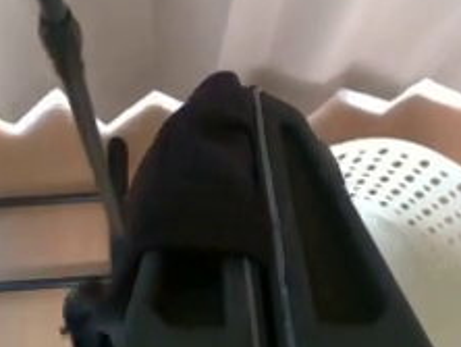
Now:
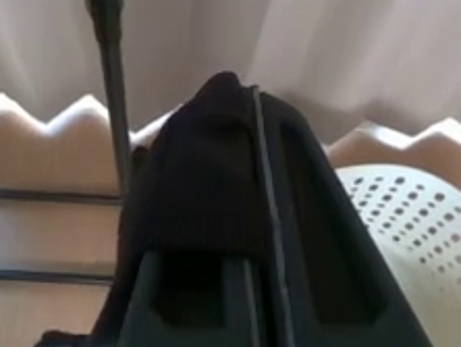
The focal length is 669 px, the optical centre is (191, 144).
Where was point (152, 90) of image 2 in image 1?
[118, 77]
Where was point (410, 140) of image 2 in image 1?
[387, 104]
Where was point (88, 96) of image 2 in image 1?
[55, 92]
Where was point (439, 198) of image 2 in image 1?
[424, 164]
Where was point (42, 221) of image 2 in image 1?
[24, 226]
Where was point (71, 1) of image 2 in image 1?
[25, 2]
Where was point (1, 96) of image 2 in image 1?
out of view
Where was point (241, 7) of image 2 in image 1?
out of view
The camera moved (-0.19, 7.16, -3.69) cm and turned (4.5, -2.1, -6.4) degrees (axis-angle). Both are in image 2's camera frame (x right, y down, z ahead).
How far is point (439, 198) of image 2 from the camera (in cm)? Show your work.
Same point in image 1: (424, 164)
Lens distortion: small
Without the rotation = (424, 164) rotated by (-4.5, 2.1, 6.4) degrees = (447, 245)
Disparity in y = 245 − 198 = 47 px
Pixels from centre = 245 − 144 = 101 px
Depth = (focal length × move down − pixels from centre × move ahead) ÷ disparity = (669 × 7.16 − 101 × (-3.69)) ÷ 47 = (4790.04 − (-372.69)) ÷ 47 = 5162.73 ÷ 47 = 109.8 cm
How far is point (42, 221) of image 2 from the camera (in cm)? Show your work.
Same point in image 1: (24, 226)
Lens distortion: small
Without the rotation = (24, 226) rotated by (-4.5, 2.1, 6.4) degrees = (37, 261)
Disparity in y = 261 − 221 = 40 px
Pixels from centre = 261 − 144 = 117 px
Depth = (focal length × move down − pixels from centre × move ahead) ÷ disparity = (669 × 7.16 − 117 × (-3.69)) ÷ 40 = (4790.04 − (-431.73)) ÷ 40 = 5221.77 ÷ 40 = 130.5 cm
